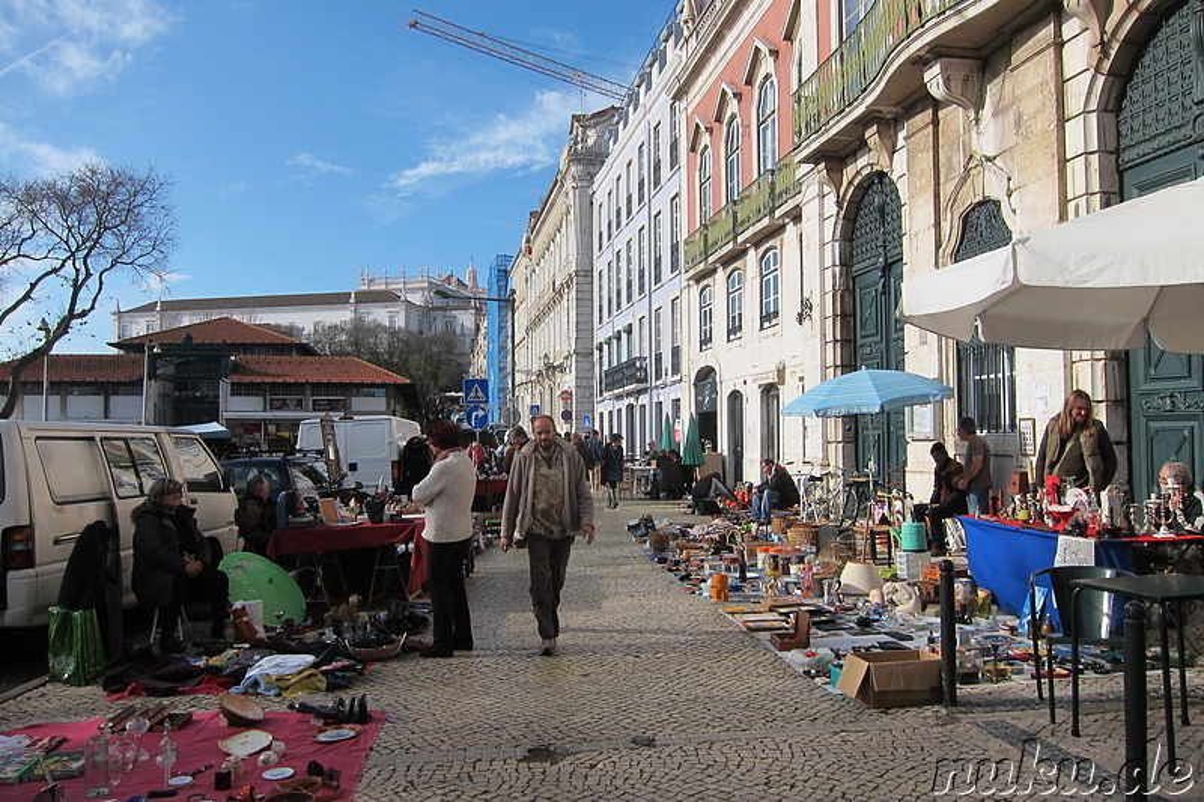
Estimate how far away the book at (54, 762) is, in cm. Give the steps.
Edge pixels: (23, 772), (83, 770)
True span ≈ 29.9 cm
Span in the image = √((83 − 23)² + (772 − 770)²) = 60 px
Focal length ≈ 960 px
Distance from the camera = focal length × true span / span in the image = 960 × 29.9 / 60 = 478.4 cm
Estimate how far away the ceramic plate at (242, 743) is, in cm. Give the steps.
Edge pixels: (221, 751), (271, 735)
True span ≈ 27.9 cm
Span in the image = √((271 − 221)² + (751 − 735)²) = 52 px
Distance from the camera = focal length × true span / span in the image = 960 × 27.9 / 52 = 515.1 cm
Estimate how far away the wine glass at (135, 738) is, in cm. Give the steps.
Edge pixels: (138, 713), (138, 762)
True span ≈ 24.9 cm
Span in the image = 762 − 713 = 49 px
Distance from the camera = focal length × true span / span in the image = 960 × 24.9 / 49 = 487.8 cm
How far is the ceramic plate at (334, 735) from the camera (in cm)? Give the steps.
Edge pixels: (314, 737), (360, 731)
True span ≈ 25.5 cm
Span in the image = √((360 − 314)² + (737 − 731)²) = 46 px
Distance from the camera = focal length × true span / span in the image = 960 × 25.5 / 46 = 532.2 cm
